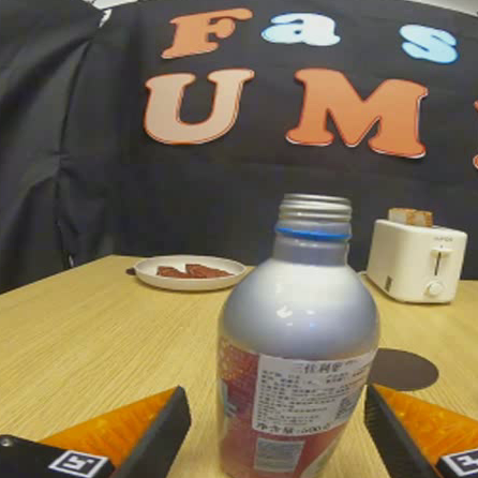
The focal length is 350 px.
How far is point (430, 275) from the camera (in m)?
0.554
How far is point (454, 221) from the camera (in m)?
0.825
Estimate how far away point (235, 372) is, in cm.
14.5
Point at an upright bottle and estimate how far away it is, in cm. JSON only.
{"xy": [297, 355], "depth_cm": 13.1}
